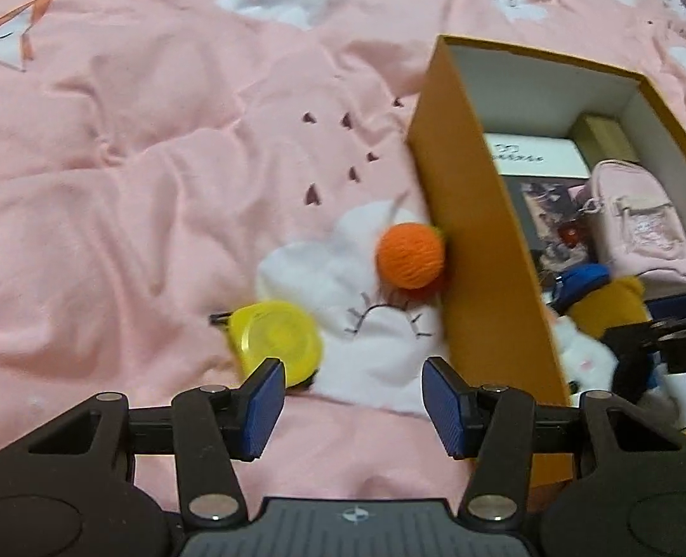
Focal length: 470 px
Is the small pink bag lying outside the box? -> No, the small pink bag is inside the box.
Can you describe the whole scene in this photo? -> A black gripper with two open fingers is above a pink cloth printed with white clouds and small dark drops. A round yellow object and a textured orange ball lie on the cloth. On the right, an open box holds various items, including a small pink bag.
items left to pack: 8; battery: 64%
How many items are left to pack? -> There are 8 items left to pack.
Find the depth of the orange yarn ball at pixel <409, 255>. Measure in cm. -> 28.5 cm.
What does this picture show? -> It shows a gripper over a pink cloud-patterned cloth with a round yellow object, an orange ball and an open box of assorted items.
